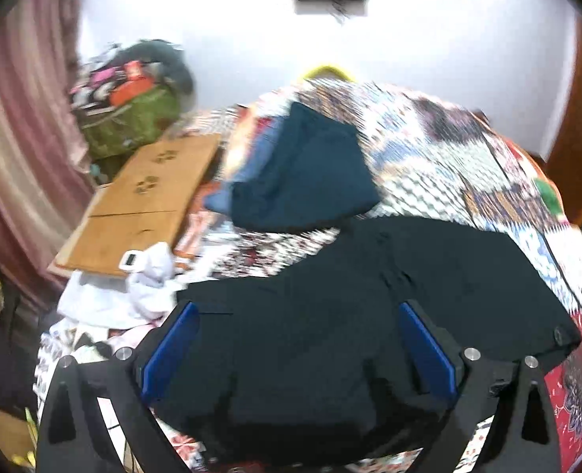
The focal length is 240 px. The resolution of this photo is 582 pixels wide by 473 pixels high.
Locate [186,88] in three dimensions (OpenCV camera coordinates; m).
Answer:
(-0.694, -0.965, 1.267)

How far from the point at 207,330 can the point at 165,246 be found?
0.23 metres

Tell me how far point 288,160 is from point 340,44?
3.962 feet

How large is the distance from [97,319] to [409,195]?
68.4 centimetres

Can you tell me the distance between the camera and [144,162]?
0.64 meters

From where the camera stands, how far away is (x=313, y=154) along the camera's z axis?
472mm

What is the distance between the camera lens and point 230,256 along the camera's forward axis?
345 mm

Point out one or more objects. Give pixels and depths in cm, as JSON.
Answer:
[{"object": "folded dark teal garment", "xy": [308, 176], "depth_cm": 44.0}, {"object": "light brown wooden board", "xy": [146, 200], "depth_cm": 51.4}]

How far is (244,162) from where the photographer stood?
47.5 cm

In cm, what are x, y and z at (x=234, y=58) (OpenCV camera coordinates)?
(-35.8, -110.5, 118.3)

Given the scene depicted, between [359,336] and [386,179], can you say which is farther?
[386,179]

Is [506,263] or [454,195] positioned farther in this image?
[454,195]

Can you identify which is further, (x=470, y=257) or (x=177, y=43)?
(x=177, y=43)

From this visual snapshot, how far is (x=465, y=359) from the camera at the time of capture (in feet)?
0.19

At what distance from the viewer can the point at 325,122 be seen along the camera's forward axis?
519mm

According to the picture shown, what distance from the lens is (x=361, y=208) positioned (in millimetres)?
362

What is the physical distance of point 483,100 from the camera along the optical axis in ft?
3.75

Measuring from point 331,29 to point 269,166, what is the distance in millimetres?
1238
